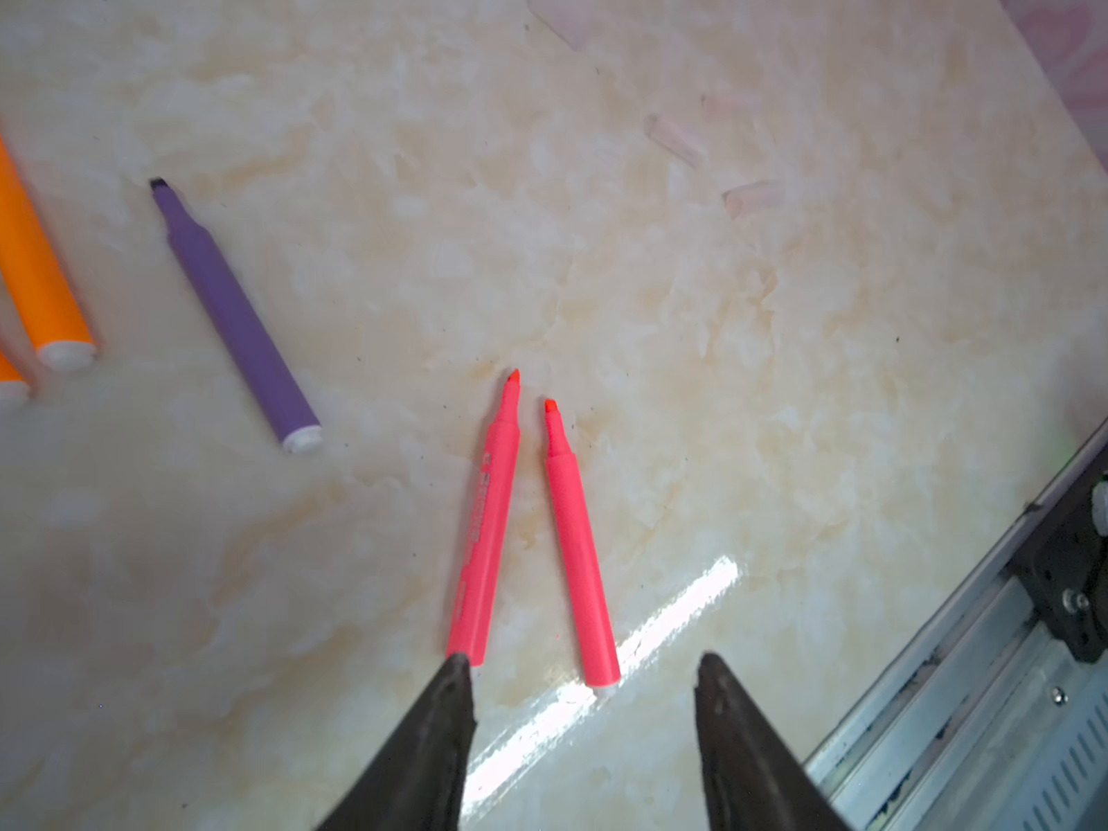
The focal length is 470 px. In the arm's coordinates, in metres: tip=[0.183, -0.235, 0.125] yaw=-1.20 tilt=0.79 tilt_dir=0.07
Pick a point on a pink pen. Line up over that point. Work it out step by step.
Pink pen: at (476, 593)
Going straight down, the gripper lands at: (497, 616)
Gap right in the picture ≈ -0.011 m
Gap up in the picture ≈ 0.010 m
Picture right, in the arm's axes = (cos(yaw), sin(yaw)) = (cos(-1.20), sin(-1.20)) = (0.362, -0.932)
Picture up, in the arm's axes = (-sin(yaw), cos(yaw)) = (0.932, 0.362)
Move = gap right * picture right + gap up * picture up = -0.011 * (0.362, -0.932) + 0.010 * (0.932, 0.362) = (0.005, 0.014) m
New position = tip + move = (0.183, -0.235) + (0.005, 0.014) = (0.188, -0.221) m
Length of the move = sqrt(0.005^2 + 0.014^2) = 0.015 m
Lined up to begin with (within 0.02 m)? 0.015 < 0.02, so yes
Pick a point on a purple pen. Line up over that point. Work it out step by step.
Purple pen: at (296, 425)
Going straight down, the gripper lands at: (497, 616)
Gap right in the picture ≈ -0.084 m
Gap up in the picture ≈ 0.070 m
Picture right, in the arm's axes = (cos(yaw), sin(yaw)) = (cos(-1.20), sin(-1.20)) = (0.362, -0.932)
Picture up, in the arm's axes = (-sin(yaw), cos(yaw)) = (0.932, 0.362)
Move = gap right * picture right + gap up * picture up = -0.084 * (0.362, -0.932) + 0.070 * (0.932, 0.362) = (0.035, 0.104) m
New position = tip + move = (0.183, -0.235) + (0.035, 0.104) = (0.218, -0.131) m
Length of the move = sqrt(0.035^2 + 0.104^2) = 0.110 m
Lined up to begin with (within 0.02 m)? 0.110 >= 0.02, so no
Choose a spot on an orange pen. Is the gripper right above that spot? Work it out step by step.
Orange pen: at (32, 292)
Going straight down, the gripper lands at: (497, 616)
Gap right in the picture ≈ -0.177 m
Gap up in the picture ≈ 0.112 m
Picture right, in the arm's axes = (cos(yaw), sin(yaw)) = (cos(-1.20), sin(-1.20)) = (0.362, -0.932)
Picture up, in the arm's axes = (-sin(yaw), cos(yaw)) = (0.932, 0.362)
Move = gap right * picture right + gap up * picture up = -0.177 * (0.362, -0.932) + 0.112 * (0.932, 0.362) = (0.040, 0.206) m
New position = tip + move = (0.183, -0.235) + (0.040, 0.206) = (0.223, -0.029) m
Length of the move = sqrt(0.040^2 + 0.206^2) = 0.210 m
Lined up (within 0.02 m)? 0.210 >= 0.02, so no
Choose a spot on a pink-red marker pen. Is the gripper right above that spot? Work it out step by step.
Pink-red marker pen: at (564, 469)
Going straight down, the gripper lands at: (497, 616)
Gap right in the picture ≈ 0.025 m
Gap up in the picture ≈ 0.059 m
Picture right, in the arm's axes = (cos(yaw), sin(yaw)) = (cos(-1.20), sin(-1.20)) = (0.362, -0.932)
Picture up, in the arm's axes = (-sin(yaw), cos(yaw)) = (0.932, 0.362)
Move = gap right * picture right + gap up * picture up = 0.025 * (0.362, -0.932) + 0.059 * (0.932, 0.362) = (0.064, -0.002) m
New position = tip + move = (0.183, -0.235) + (0.064, -0.002) = (0.247, -0.237) m
Length of the move = sqrt(0.064^2 + (-0.002)^2) = 0.064 m
Lined up (within 0.02 m)? 0.064 >= 0.02, so no
